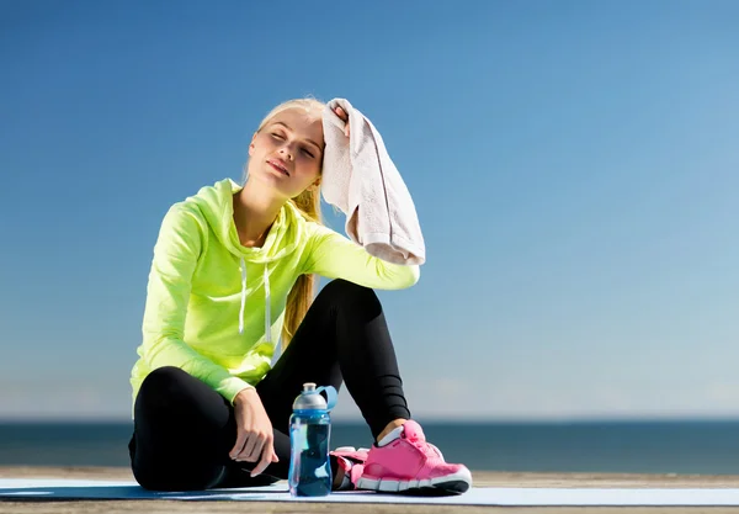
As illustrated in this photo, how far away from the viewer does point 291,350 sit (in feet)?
8.82

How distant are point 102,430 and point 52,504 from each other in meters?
63.0

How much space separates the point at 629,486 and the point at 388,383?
3.80 feet

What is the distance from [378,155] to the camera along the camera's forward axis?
2666 millimetres

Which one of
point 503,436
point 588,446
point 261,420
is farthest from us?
point 503,436

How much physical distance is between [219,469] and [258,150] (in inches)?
38.7

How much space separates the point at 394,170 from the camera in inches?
107

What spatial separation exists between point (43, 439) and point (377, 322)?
1745 inches

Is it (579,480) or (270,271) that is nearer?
(270,271)

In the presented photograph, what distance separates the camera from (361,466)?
8.43 feet

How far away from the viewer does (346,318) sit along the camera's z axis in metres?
2.56

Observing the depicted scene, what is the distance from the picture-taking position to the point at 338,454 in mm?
2578

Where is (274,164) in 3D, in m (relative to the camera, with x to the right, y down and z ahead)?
(-0.29, -0.29, 2.67)

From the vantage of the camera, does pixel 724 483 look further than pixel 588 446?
No

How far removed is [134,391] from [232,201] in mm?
649

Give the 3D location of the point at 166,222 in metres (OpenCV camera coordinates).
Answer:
(-0.61, -0.10, 2.59)

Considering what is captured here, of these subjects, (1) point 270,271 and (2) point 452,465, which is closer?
(2) point 452,465

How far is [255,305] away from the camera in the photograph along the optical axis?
9.21 ft

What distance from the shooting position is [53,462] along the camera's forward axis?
23.3 metres

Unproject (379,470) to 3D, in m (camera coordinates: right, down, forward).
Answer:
(0.03, 0.60, 2.41)

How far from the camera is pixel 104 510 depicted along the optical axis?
196 centimetres

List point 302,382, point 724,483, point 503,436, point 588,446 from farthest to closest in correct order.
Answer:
point 503,436, point 588,446, point 724,483, point 302,382

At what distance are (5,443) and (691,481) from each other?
39029mm
